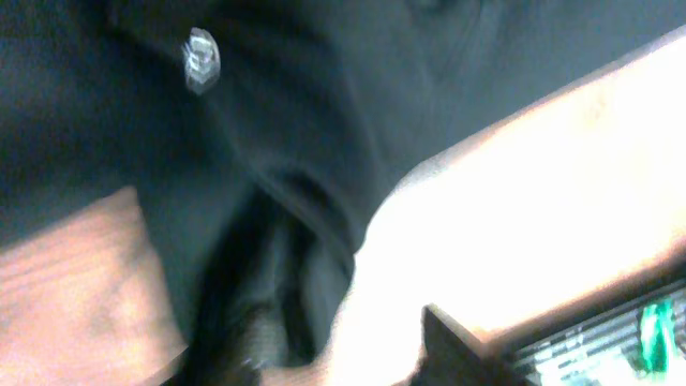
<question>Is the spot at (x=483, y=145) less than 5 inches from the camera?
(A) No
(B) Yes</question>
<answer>A</answer>
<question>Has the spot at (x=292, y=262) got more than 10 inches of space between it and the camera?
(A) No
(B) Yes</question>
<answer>A</answer>
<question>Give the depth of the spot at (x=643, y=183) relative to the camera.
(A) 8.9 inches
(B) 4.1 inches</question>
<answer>A</answer>
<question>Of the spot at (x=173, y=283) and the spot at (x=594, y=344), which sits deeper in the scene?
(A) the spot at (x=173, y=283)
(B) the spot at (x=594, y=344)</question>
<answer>B</answer>
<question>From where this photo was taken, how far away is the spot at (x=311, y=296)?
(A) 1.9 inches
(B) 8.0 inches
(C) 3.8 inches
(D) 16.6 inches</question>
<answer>B</answer>
